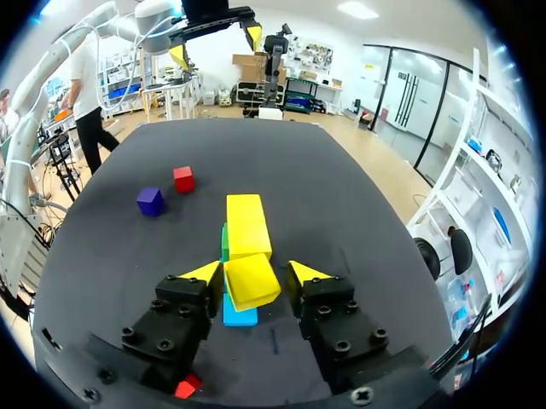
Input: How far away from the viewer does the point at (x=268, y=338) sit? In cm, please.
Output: 14.1 cm
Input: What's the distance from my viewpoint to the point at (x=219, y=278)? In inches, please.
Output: 3.7 in
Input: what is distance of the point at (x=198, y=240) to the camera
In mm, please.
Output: 221 mm
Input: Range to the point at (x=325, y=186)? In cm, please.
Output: 33.9 cm
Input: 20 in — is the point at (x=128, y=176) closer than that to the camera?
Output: yes
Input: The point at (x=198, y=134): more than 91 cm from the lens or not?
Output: no
